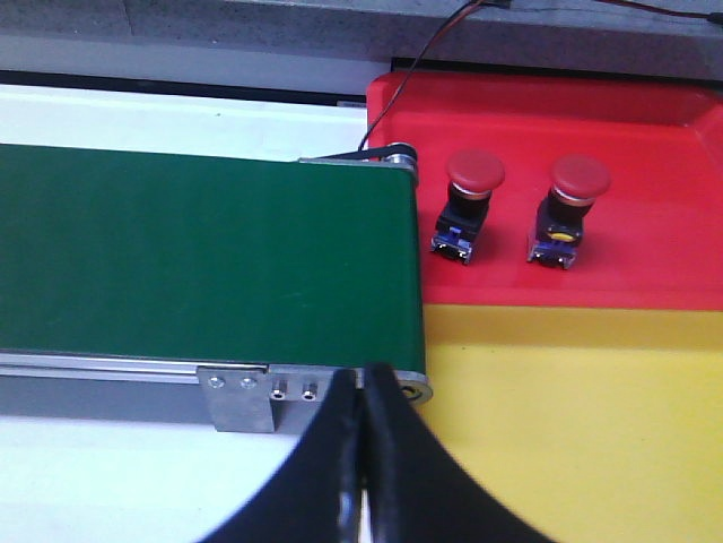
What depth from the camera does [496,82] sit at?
1.624ft

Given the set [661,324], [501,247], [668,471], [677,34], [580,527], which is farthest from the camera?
[677,34]

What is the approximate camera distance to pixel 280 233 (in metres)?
0.322

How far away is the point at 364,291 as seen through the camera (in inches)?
11.75

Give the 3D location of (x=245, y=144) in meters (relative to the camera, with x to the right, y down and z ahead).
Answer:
(-0.097, -0.098, 0.479)

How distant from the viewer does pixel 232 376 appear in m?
0.269

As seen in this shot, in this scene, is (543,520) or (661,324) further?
(661,324)

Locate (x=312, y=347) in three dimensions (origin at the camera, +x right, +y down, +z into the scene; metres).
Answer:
(-0.023, 0.044, 0.274)

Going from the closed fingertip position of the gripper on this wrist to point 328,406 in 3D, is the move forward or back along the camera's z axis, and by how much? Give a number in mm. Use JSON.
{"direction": "back", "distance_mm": 22}

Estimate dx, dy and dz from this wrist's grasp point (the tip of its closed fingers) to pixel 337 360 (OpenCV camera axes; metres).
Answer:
(-0.013, 0.018, 0.154)

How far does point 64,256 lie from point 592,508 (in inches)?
12.28

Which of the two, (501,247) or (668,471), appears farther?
(501,247)

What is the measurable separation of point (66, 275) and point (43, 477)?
107mm

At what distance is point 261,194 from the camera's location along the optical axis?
34.1cm

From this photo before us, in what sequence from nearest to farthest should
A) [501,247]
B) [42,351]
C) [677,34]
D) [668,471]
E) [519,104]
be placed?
[42,351]
[668,471]
[501,247]
[677,34]
[519,104]

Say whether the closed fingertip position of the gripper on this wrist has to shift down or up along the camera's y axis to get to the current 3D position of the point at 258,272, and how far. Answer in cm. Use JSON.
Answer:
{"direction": "up", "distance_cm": 2.5}

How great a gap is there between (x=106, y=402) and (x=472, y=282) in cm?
24.5

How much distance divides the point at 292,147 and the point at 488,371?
9.97 inches

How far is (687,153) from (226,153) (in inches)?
15.93

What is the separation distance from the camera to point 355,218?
1.090 feet

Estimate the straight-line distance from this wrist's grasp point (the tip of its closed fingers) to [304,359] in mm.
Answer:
157

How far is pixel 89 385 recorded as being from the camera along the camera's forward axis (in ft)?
1.084

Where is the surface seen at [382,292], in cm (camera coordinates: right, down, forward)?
(1.3, 1.8, 29.8)

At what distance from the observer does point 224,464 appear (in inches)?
12.03

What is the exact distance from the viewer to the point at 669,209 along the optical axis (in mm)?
451

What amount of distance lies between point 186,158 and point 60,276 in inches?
4.20

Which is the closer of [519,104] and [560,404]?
[560,404]
